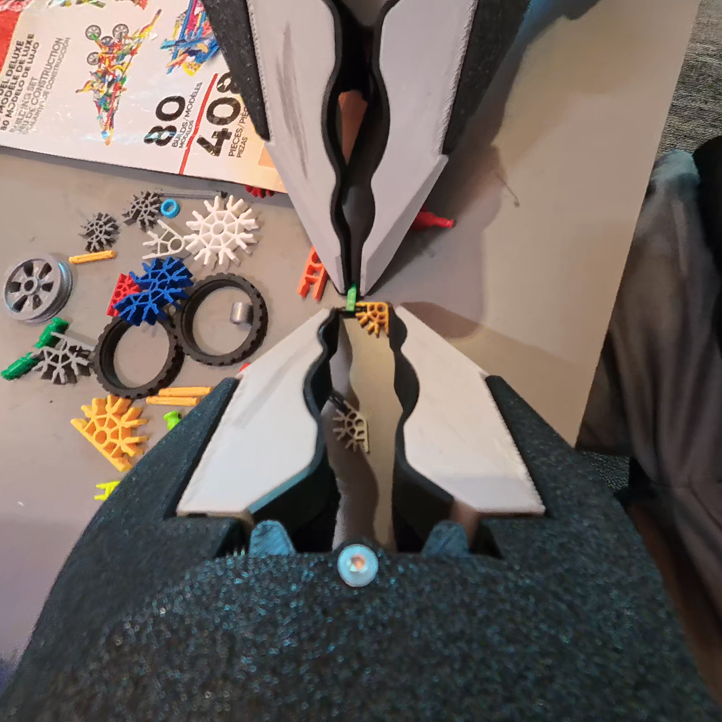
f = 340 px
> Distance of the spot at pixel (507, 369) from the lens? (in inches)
5.6 inches.
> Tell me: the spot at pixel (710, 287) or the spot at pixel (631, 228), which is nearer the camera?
The spot at pixel (631, 228).
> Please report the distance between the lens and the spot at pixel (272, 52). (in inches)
3.8 inches.
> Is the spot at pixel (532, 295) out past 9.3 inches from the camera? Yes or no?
No.
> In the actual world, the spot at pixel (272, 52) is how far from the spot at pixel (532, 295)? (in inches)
5.0 inches.
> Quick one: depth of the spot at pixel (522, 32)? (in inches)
6.4 inches.
